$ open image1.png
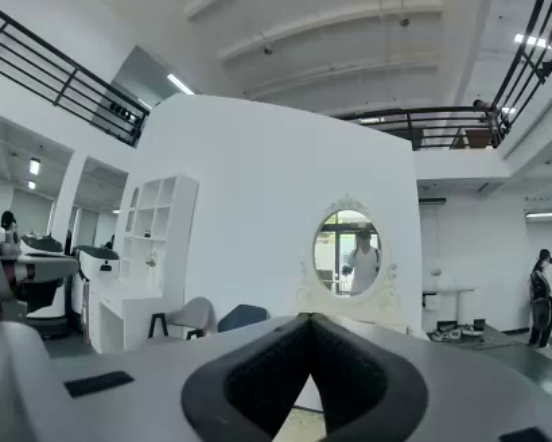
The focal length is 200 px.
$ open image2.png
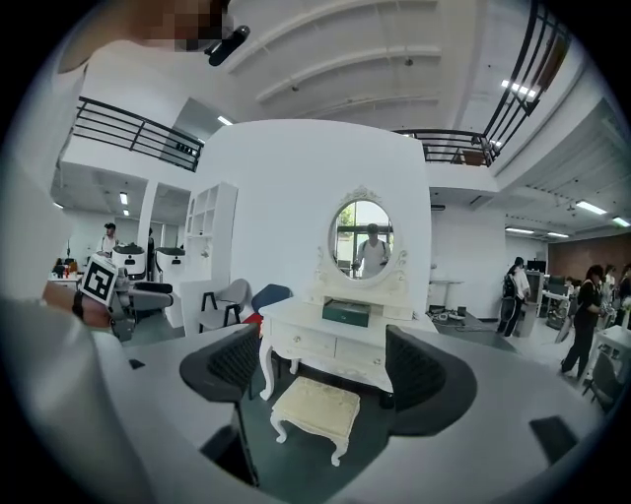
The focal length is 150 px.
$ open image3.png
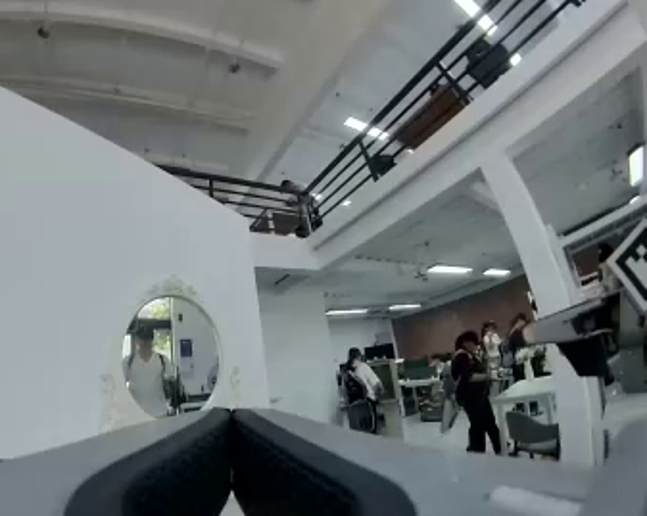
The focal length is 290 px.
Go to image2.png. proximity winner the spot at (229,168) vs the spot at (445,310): the spot at (229,168)
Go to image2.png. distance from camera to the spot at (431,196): 2.3 m
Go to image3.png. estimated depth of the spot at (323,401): 4.5 m
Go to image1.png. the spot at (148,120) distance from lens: 3.2 m
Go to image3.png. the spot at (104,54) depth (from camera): 3.3 m
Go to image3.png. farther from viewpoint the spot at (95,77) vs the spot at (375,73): the spot at (375,73)
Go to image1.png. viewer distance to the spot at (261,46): 4.1 m
